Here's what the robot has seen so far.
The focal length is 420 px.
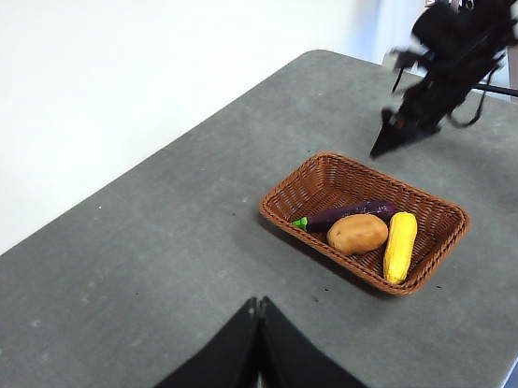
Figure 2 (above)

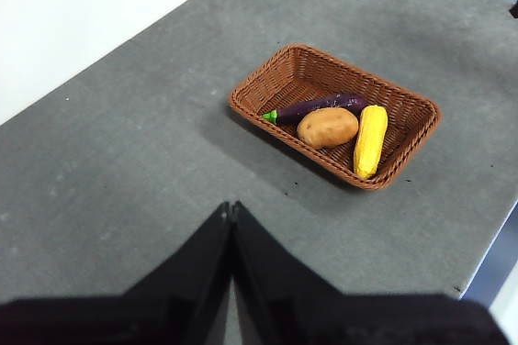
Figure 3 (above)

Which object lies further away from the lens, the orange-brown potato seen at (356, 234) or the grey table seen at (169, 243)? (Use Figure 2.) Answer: grey table
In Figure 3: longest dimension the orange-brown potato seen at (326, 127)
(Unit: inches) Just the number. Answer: 3.8
